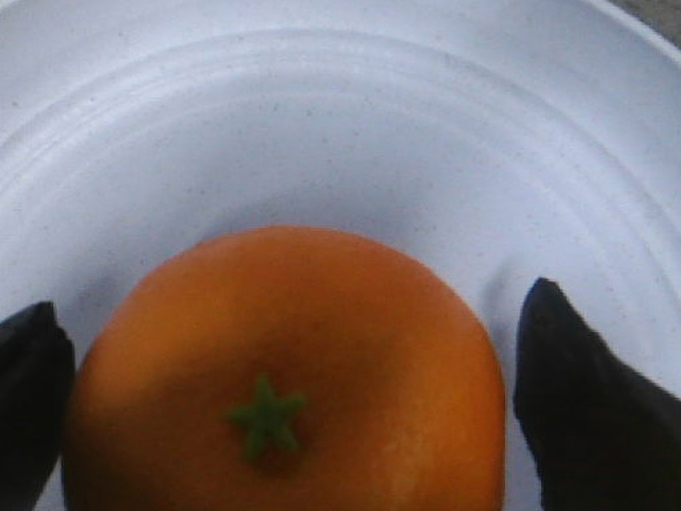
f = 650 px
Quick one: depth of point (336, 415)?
8.4 cm

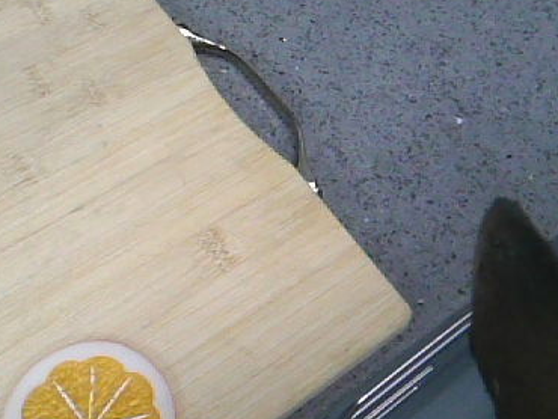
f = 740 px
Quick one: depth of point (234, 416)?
26.6 cm

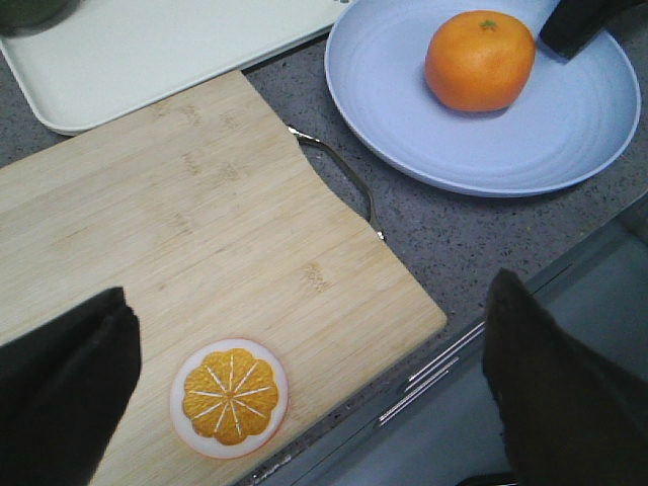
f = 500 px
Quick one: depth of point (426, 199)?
33.7 cm

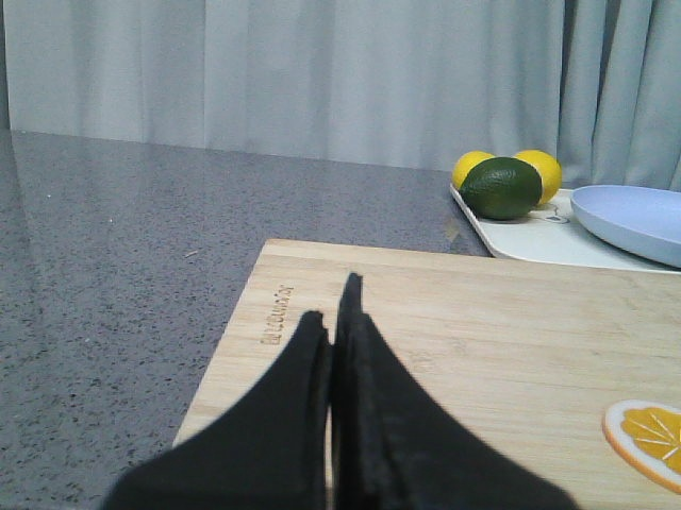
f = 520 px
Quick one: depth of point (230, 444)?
6.6 cm

